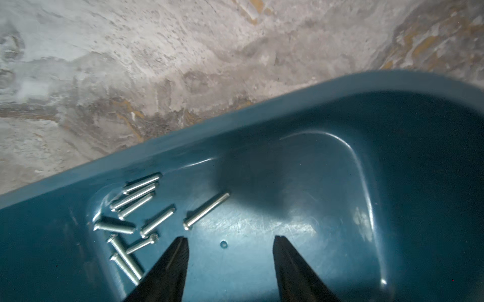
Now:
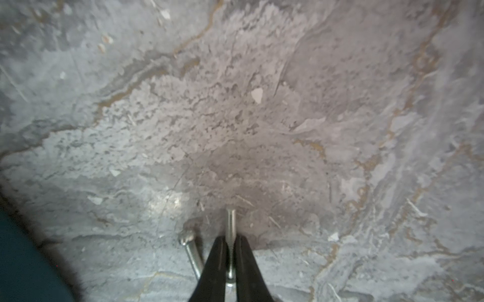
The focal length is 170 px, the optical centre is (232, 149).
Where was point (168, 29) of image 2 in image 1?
out of view
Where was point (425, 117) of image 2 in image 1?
out of view
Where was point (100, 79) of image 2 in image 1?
out of view
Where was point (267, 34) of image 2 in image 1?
out of view
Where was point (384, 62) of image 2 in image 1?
out of view
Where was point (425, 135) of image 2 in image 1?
out of view
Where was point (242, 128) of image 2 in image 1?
out of view
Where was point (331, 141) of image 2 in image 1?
out of view
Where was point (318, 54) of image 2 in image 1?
out of view
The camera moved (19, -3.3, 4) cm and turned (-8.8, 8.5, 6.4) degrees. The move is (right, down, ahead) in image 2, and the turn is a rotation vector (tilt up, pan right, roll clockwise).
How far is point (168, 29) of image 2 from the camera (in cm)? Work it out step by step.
In image 1: out of view, so can't triangulate
Estimated depth ≈ 6.8 cm
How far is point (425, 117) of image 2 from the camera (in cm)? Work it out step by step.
In image 1: out of view, so can't triangulate
Estimated depth ≈ 7.9 cm
